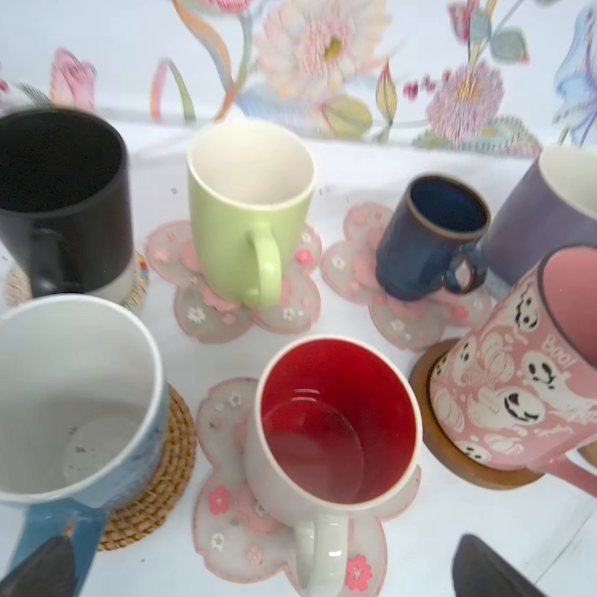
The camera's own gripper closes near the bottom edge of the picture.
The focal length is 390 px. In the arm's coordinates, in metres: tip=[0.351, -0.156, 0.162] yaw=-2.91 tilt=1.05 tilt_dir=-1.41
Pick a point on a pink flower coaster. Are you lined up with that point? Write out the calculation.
Pink flower coaster: pixel (230, 531)
Where the gripper would land if it went straight down: (227, 591)
Offset right in the picture ≈ 0.001 m
Offset up in the picture ≈ 0.029 m
Picture right, in the arm's axes = (cos(yaw), sin(yaw)) = (cos(-2.91), sin(-2.91)) = (-0.973, -0.230)
Picture up, in the arm's axes = (-sin(yaw), cos(yaw)) = (0.230, -0.973)
Move = offset right * picture right + offset up * picture up = 0.001 * (-0.973, -0.230) + 0.029 * (0.230, -0.973) = (0.006, -0.028) m
Target = tip + move = (0.351, -0.156) + (0.006, -0.028) = (0.357, -0.184) m
Length of the move = sqrt(0.006^2 + (-0.028)^2) = 0.029 m
Lined up (within 0.02 m)? 0.029 >= 0.02, so no
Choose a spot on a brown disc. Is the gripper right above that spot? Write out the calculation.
Brown disc: pixel (472, 470)
Where the gripper would land if it went straight down: (227, 591)
Offset right in the picture ≈ 0.164 m
Offset up in the picture ≈ 0.065 m
Picture right, in the arm's axes = (cos(yaw), sin(yaw)) = (cos(-2.91), sin(-2.91)) = (-0.973, -0.230)
Picture up, in the arm's axes = (-sin(yaw), cos(yaw)) = (0.230, -0.973)
Move = offset right * picture right + offset up * picture up = 0.164 * (-0.973, -0.230) + 0.065 * (0.230, -0.973) = (-0.145, -0.101) m
Target = tip + move = (0.351, -0.156) + (-0.145, -0.101) = (0.206, -0.257) m
Length of the move = sqrt((-0.145)^2 + (-0.101)^2) = 0.177 m
Lined up (within 0.02 m)? 0.177 >= 0.02, so no
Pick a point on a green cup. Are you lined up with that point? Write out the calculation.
Green cup: pixel (242, 210)
Where the gripper would land if it went straight down: (227, 591)
Offset right in the picture ≈ -0.004 m
Offset up in the picture ≈ 0.171 m
Picture right, in the arm's axes = (cos(yaw), sin(yaw)) = (cos(-2.91), sin(-2.91)) = (-0.973, -0.230)
Picture up, in the arm's axes = (-sin(yaw), cos(yaw)) = (0.230, -0.973)
Move = offset right * picture right + offset up * picture up = -0.004 * (-0.973, -0.230) + 0.171 * (0.230, -0.973) = (0.043, -0.165) m
Target = tip + move = (0.351, -0.156) + (0.043, -0.165) = (0.394, -0.321) m
Length of the move = sqrt(0.043^2 + (-0.165)^2) = 0.171 m
Lined up (within 0.02 m)? 0.171 >= 0.02, so no
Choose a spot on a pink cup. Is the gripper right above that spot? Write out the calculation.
Pink cup: pixel (557, 361)
Where the gripper would land if it went straight down: (227, 591)
Offset right in the picture ≈ 0.146 m
Offset up in the picture ≈ 0.082 m
Picture right, in the arm's axes = (cos(yaw), sin(yaw)) = (cos(-2.91), sin(-2.91)) = (-0.973, -0.230)
Picture up, in the arm's axes = (-sin(yaw), cos(yaw)) = (0.230, -0.973)
Move = offset right * picture right + offset up * picture up = 0.146 * (-0.973, -0.230) + 0.082 * (0.230, -0.973) = (-0.123, -0.113) m
Target = tip + move = (0.351, -0.156) + (-0.123, -0.113) = (0.228, -0.269) m
Length of the move = sqrt((-0.123)^2 + (-0.113)^2) = 0.167 m
Lined up (within 0.02 m)? 0.167 >= 0.02, so no
